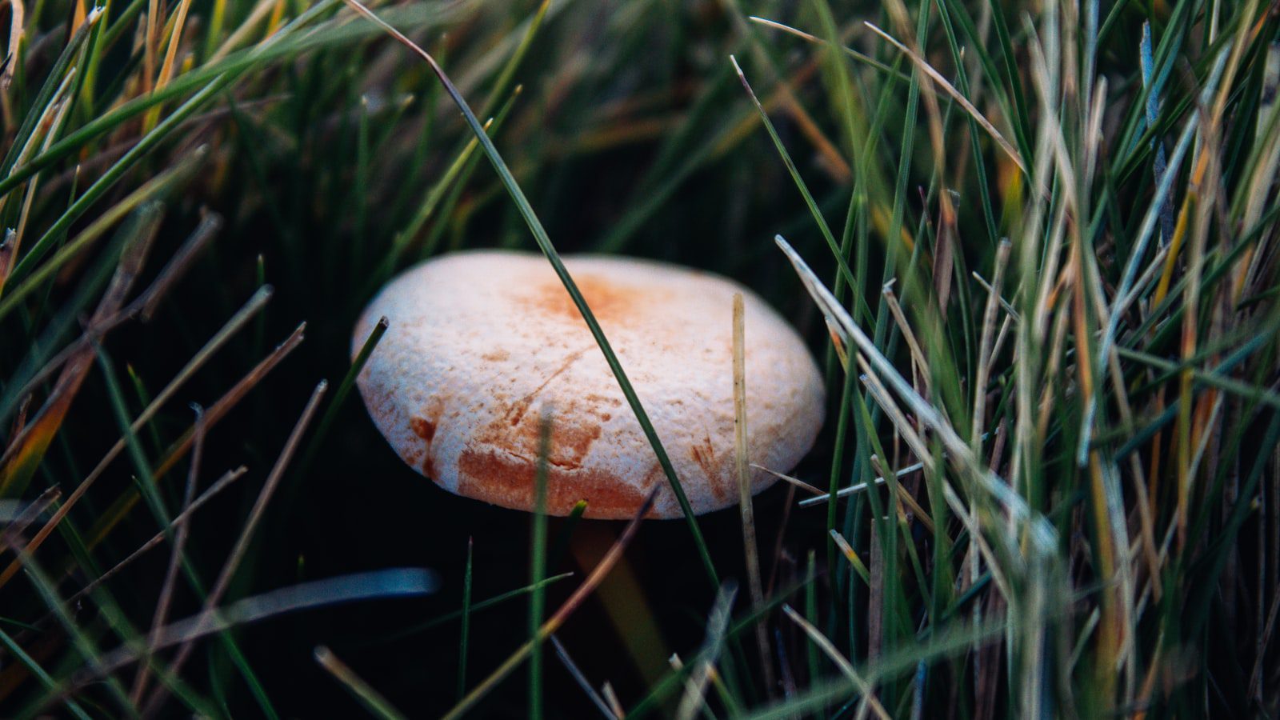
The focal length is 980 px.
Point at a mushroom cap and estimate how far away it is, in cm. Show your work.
Location: (560, 370)
Opposite edges: (352, 351), (821, 405)
Span in pixels = sqrt((821 - 352)**2 + (405 - 351)**2) = 472 px
Real span ~ 5.7 cm
Depth = focal length * real span / span in pixels = 980 * 5.7 / 472 = 11.8 cm
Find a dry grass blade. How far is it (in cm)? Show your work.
Location: (746, 485)
Opposite edges: (734, 296), (772, 696)
Span in pixels = sqrt((772 - 734)**2 + (696 - 296)**2) = 402 px
Real span ~ 4.7 cm
Depth = focal length * real span / span in pixels = 980 * 4.7 / 402 = 11.5 cm
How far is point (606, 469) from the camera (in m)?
0.112
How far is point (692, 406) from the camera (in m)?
0.116
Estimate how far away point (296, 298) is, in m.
0.158
